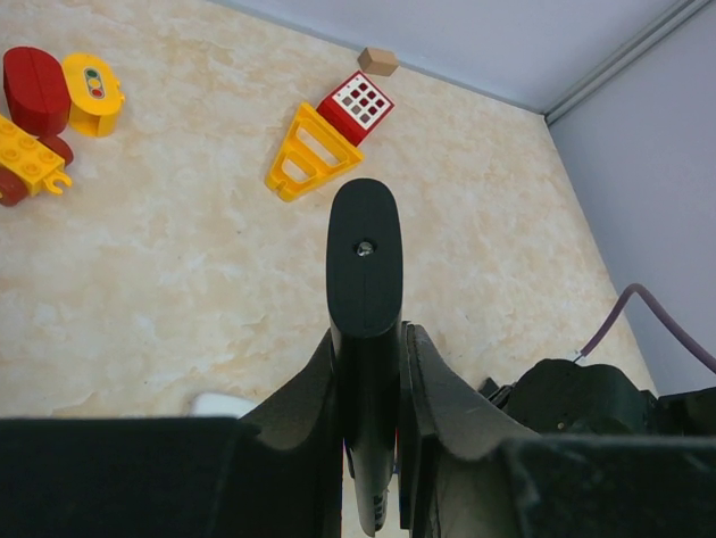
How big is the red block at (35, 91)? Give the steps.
True span ≈ 7.1 cm
Edge pixels: (26, 47), (46, 136)
Span in the image = √((46 - 26)² + (136 - 47)²) = 91 px
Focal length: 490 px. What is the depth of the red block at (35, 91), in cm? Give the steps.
Distance = focal length × true span / span in the image = 490 × 7.1 / 91 = 38.2 cm
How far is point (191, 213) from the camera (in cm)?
44.6
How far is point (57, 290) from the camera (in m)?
0.36
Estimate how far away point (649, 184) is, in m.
0.84
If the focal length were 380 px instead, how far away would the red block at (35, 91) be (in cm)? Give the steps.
Distance = focal length × true span / span in the image = 380 × 7.1 / 91 = 29.6 cm
